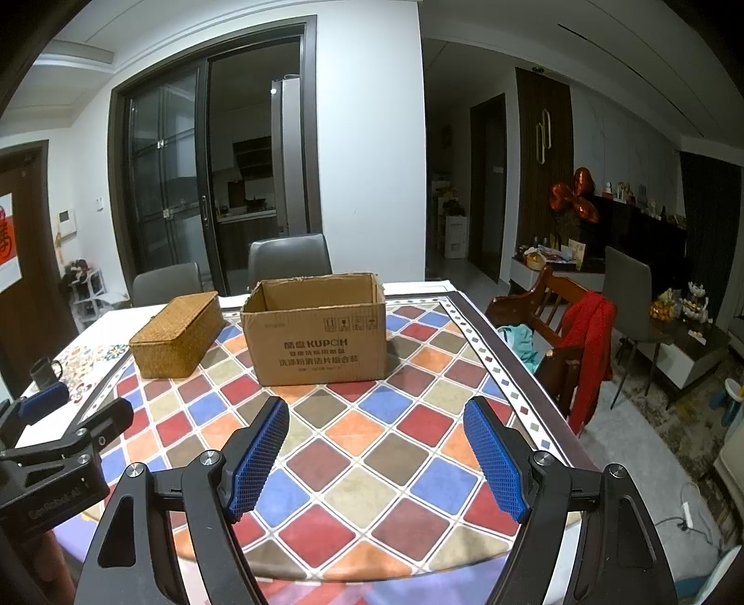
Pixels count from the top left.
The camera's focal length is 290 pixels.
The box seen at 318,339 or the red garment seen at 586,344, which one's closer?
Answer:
box
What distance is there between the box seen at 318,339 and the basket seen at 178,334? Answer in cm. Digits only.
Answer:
30.7
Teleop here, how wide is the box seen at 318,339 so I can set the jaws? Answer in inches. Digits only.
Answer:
9.0
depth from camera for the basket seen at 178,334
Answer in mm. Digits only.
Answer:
476
